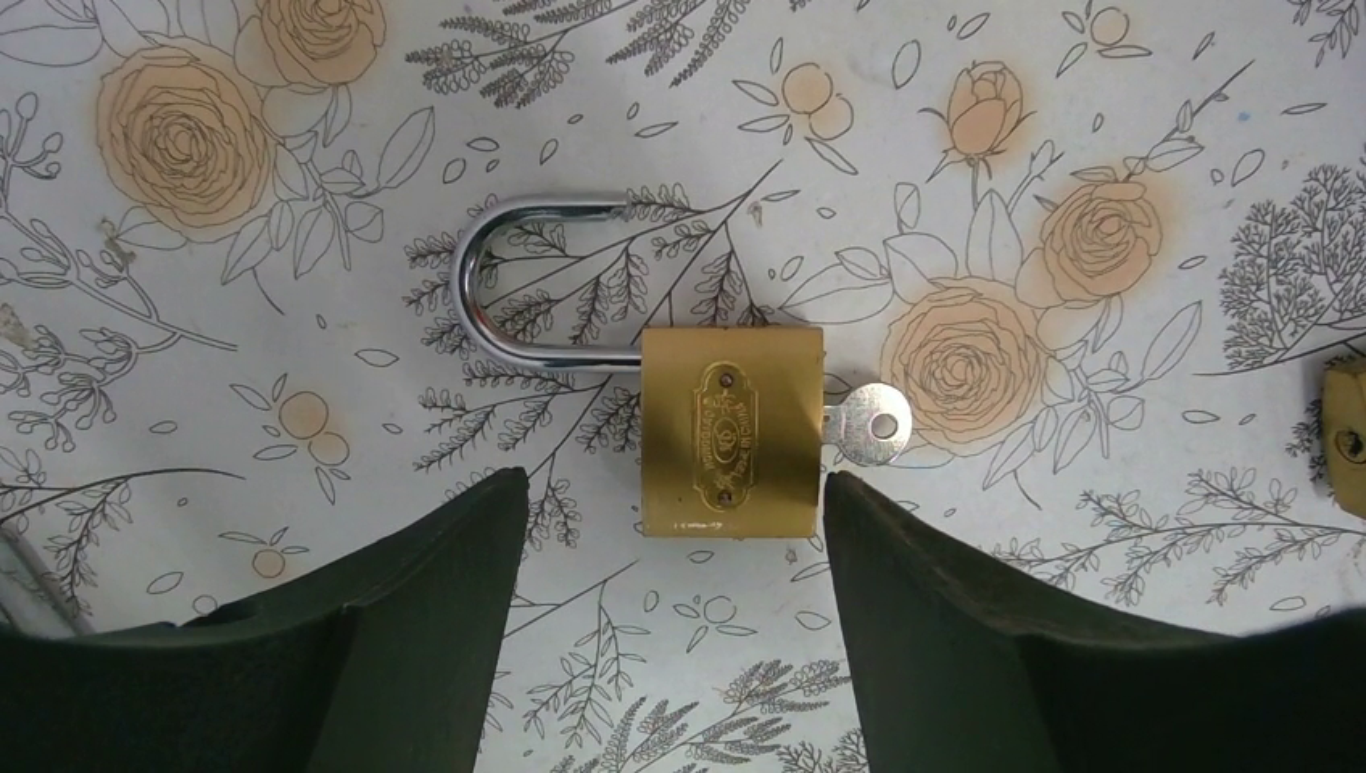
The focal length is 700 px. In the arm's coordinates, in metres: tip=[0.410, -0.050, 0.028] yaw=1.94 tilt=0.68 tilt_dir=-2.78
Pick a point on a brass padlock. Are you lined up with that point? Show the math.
Brass padlock: pixel (736, 417)
Spot straight below the gripper: (676, 478)
Error right in the image ≈ 0.013 m
Error up in the image ≈ 0.014 m
Image right, in the arm's axes = (cos(yaw), sin(yaw)) = (cos(1.94), sin(1.94)) = (-0.361, 0.933)
Image up, in the arm's axes = (-sin(yaw), cos(yaw)) = (-0.933, -0.361)
Move = error right · image right + error up · image up = 0.013 · (-0.361, 0.933) + 0.014 · (-0.933, -0.361) = (-0.018, 0.007) m
New position = tip + move = (0.410, -0.050) + (-0.018, 0.007) = (0.392, -0.043) m
Length of the move = √((-0.018)² + 0.007²) = 0.019 m
Lined up (within 0.02 m)? 0.019 < 0.02, so yes
